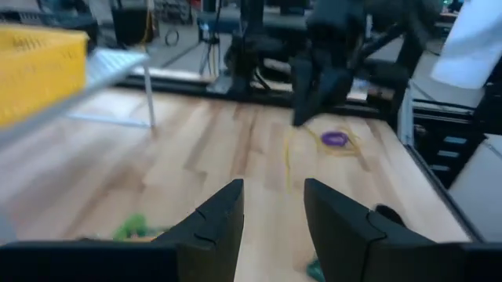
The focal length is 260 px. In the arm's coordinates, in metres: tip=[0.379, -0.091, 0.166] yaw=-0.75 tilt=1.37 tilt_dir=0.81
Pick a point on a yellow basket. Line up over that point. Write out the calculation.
Yellow basket: pixel (42, 52)
Spot straight below the gripper: below the image
Error right in the image ≈ -0.205 m
Error up in the image ≈ 0.156 m
Image right, in the arm's axes = (cos(yaw), sin(yaw)) = (cos(-0.75), sin(-0.75)) = (0.732, -0.682)
Image up, in the arm's axes = (-sin(yaw), cos(yaw)) = (0.682, 0.732)
Move = error right × image right + error up × image up = -0.205 × (0.732, -0.682) + 0.156 × (0.682, 0.732) = (-0.044, 0.254) m
Goal = tip + move = (0.379, -0.091) + (-0.044, 0.254) = (0.335, 0.163) m
Distance to move = √((-0.044)² + 0.254²) = 0.258 m
Lined up to begin with (within 0.02 m)? 0.258 ≥ 0.02, so no
